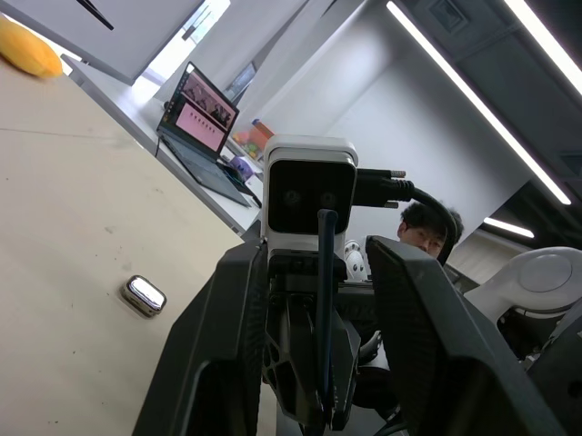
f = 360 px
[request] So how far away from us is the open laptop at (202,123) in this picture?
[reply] roughly 118.0 centimeters
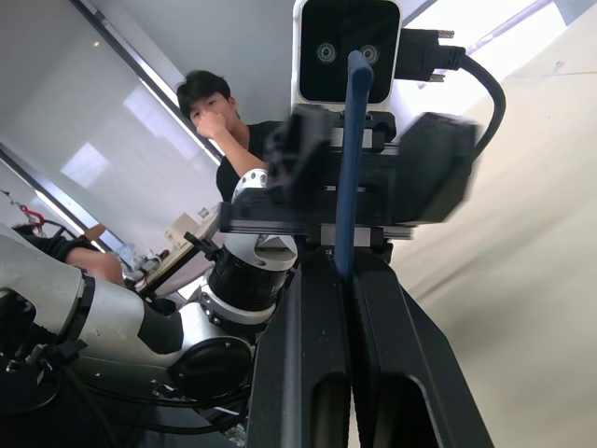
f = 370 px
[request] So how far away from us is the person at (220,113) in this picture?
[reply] roughly 106.5 centimeters
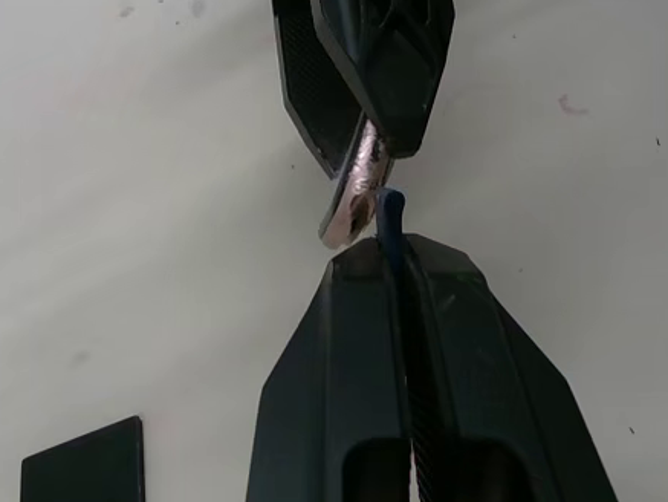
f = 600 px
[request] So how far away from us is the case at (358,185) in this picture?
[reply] roughly 11.1 centimeters
